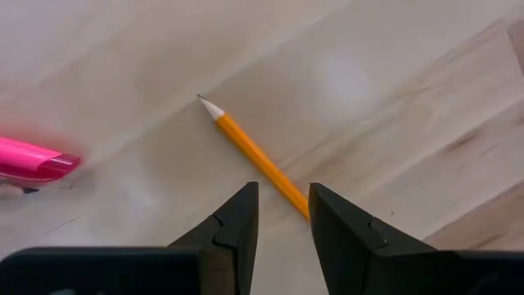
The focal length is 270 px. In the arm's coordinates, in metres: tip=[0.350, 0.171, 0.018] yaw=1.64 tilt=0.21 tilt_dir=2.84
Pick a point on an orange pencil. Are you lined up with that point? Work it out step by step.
Orange pencil: pixel (255, 156)
Spot straight below the gripper: (279, 178)
Offset right in the image ≈ -0.012 m
Offset up in the image ≈ 0.013 m
Image right, in the arm's axes = (cos(yaw), sin(yaw)) = (cos(1.64), sin(1.64)) = (-0.069, 0.998)
Image up, in the arm's axes = (-sin(yaw), cos(yaw)) = (-0.998, -0.069)
Move = offset right × image right + offset up × image up = -0.012 × (-0.069, 0.998) + 0.013 × (-0.998, -0.069) = (-0.012, -0.013) m
Target = tip + move = (0.350, 0.171) + (-0.012, -0.013) = (0.338, 0.158) m
Length of the move = √((-0.012)² + (-0.013)²) = 0.018 m
Lined up (within 0.02 m)? 0.018 < 0.02, so yes
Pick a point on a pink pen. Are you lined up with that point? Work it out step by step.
Pink pen: pixel (33, 159)
Spot straight below the gripper: (279, 178)
Offset right in the image ≈ -0.112 m
Offset up in the image ≈ 0.014 m
Image right, in the arm's axes = (cos(yaw), sin(yaw)) = (cos(1.64), sin(1.64)) = (-0.069, 0.998)
Image up, in the arm's axes = (-sin(yaw), cos(yaw)) = (-0.998, -0.069)
Move = offset right × image right + offset up × image up = -0.112 × (-0.069, 0.998) + 0.014 × (-0.998, -0.069) = (-0.006, -0.113) m
Target = tip + move = (0.350, 0.171) + (-0.006, -0.113) = (0.344, 0.058) m
Length of the move = √((-0.006)² + (-0.113)²) = 0.113 m
Lined up (within 0.02 m)? 0.113 ≥ 0.02, so no
